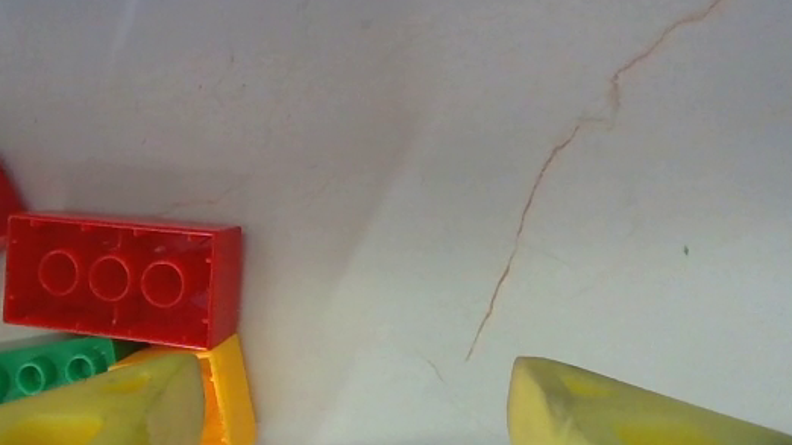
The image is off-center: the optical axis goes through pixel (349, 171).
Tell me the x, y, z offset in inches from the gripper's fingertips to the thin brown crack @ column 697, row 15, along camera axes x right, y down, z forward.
(3.6, -2.9, 2.5)
